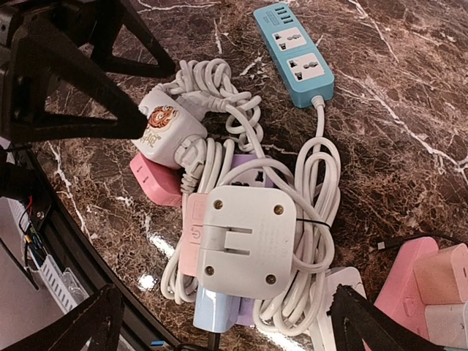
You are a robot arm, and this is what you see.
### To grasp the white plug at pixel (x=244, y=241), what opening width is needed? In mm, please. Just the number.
54

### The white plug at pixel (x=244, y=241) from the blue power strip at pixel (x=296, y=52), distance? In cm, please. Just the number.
22.2

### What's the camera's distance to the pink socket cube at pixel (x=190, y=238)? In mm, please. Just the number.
166

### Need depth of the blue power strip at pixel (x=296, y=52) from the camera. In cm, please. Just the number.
25.4

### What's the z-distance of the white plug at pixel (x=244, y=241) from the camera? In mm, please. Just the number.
139

